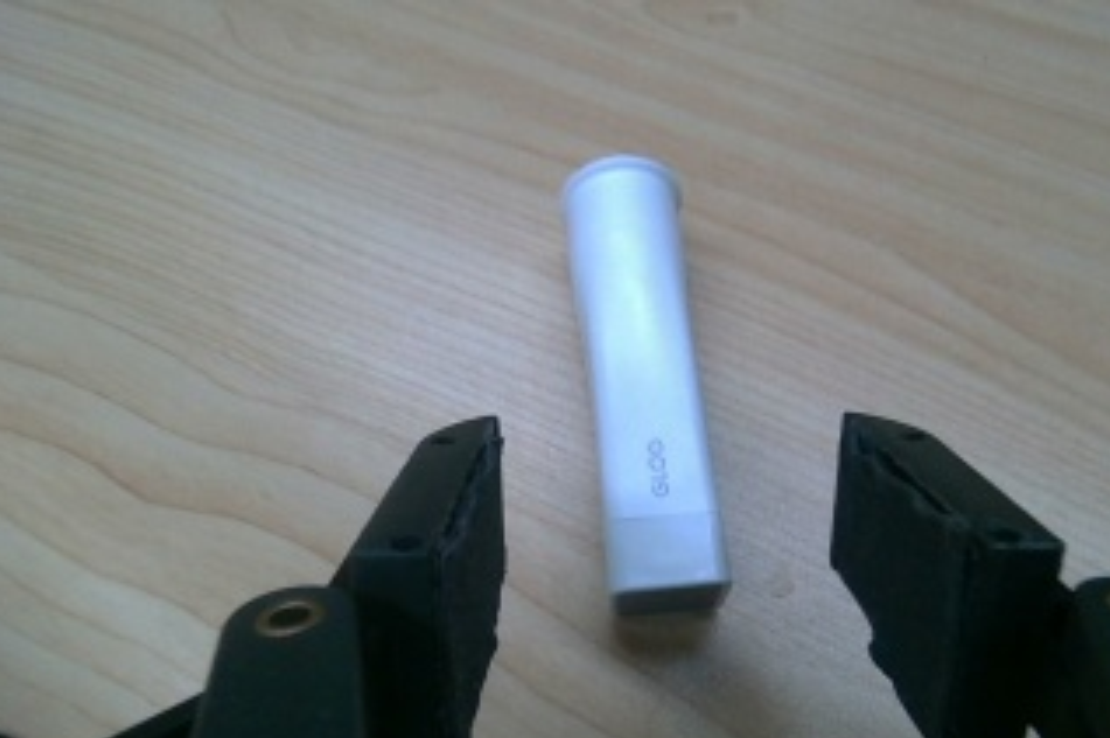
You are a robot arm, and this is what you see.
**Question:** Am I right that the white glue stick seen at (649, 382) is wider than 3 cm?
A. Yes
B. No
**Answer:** B

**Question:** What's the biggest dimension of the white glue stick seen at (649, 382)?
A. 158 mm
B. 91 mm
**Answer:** B

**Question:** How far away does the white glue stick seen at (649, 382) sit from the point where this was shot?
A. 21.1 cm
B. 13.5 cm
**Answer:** B

